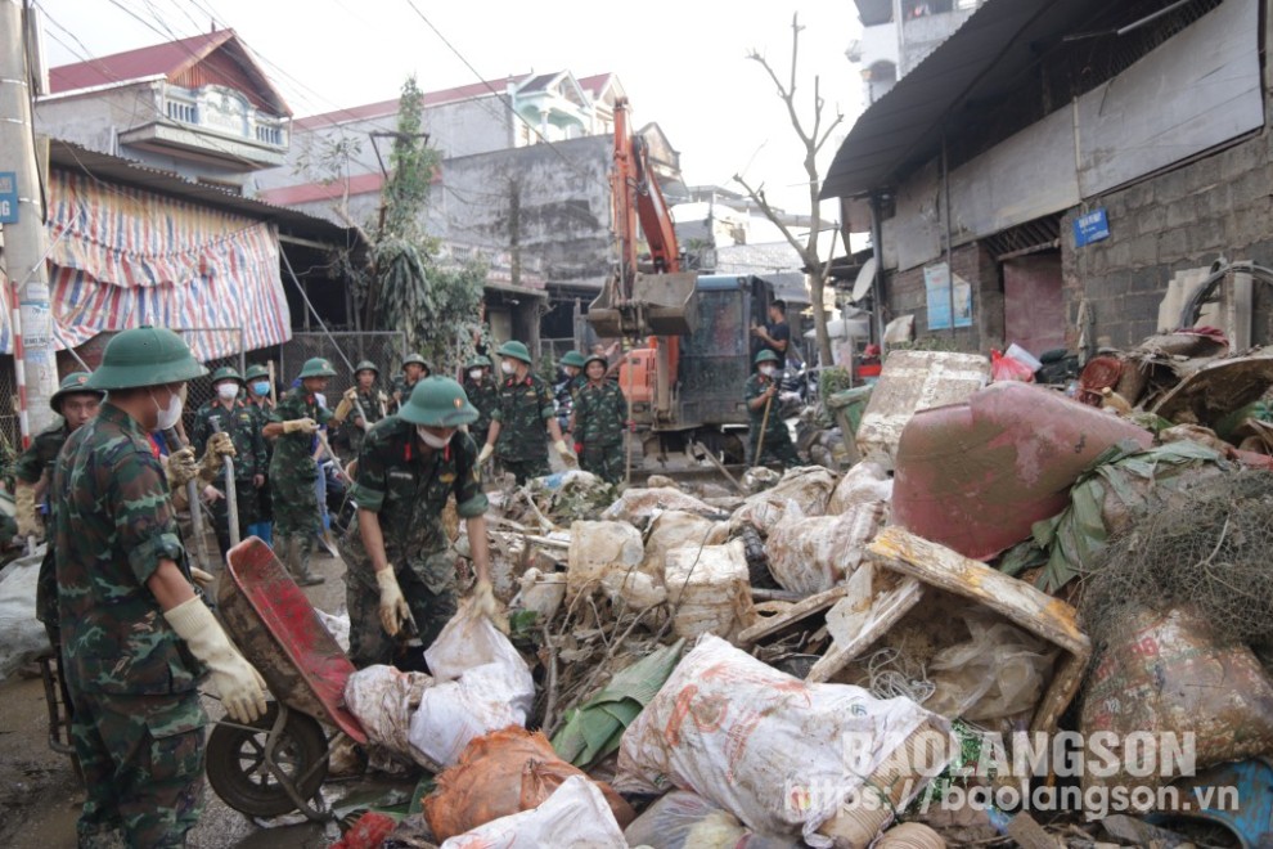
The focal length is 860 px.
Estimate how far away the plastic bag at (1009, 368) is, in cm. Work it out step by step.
Edge pixels: (990, 372), (1034, 372)
Physical size ≈ 29.0 cm
Size in the image = 1034 - 990 = 44 px
Depth = focal length * physical size / size in the image = 860 * 29.0 / 44 = 566.8 cm
